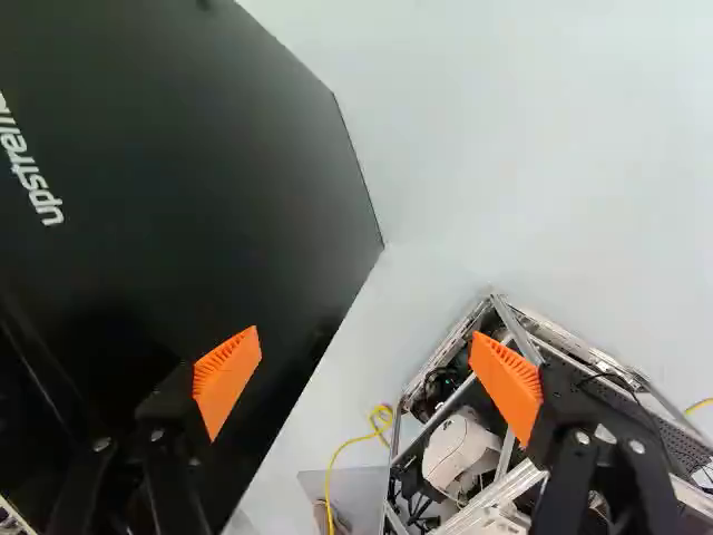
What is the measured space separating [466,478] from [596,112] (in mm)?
883

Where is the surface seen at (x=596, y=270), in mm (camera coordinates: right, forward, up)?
(653, 738, 31)

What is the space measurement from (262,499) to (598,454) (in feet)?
6.001

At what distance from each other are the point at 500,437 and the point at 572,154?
69.6 cm

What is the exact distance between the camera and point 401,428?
1015 millimetres

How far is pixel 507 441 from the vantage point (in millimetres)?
411

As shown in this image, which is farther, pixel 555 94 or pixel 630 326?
pixel 630 326

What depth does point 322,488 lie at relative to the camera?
1302mm

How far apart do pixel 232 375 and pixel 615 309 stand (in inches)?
39.89

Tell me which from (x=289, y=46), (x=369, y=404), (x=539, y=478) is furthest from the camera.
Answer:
(x=369, y=404)

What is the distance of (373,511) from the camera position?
1265 millimetres

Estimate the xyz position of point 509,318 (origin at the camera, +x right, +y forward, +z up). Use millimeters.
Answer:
(322, 590, -83)

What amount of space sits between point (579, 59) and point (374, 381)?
1098 mm

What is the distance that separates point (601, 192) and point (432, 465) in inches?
30.75

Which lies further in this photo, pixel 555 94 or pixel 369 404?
pixel 369 404

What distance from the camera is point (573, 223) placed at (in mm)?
712

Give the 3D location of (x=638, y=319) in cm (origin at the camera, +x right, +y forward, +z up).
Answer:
(80.0, 75.5, -11.1)

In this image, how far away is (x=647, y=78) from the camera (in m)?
0.585

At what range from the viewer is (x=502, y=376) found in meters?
0.137

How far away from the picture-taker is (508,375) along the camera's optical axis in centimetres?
13.3

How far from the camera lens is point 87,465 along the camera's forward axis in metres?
0.090

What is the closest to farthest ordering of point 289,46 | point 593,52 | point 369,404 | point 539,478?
1. point 539,478
2. point 593,52
3. point 289,46
4. point 369,404
